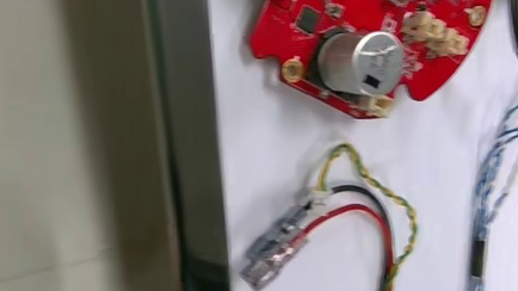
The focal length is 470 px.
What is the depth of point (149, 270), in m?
0.129
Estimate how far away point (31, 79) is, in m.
0.099
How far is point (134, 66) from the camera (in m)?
0.113
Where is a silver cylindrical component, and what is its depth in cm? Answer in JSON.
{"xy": [344, 61], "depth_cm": 12.9}
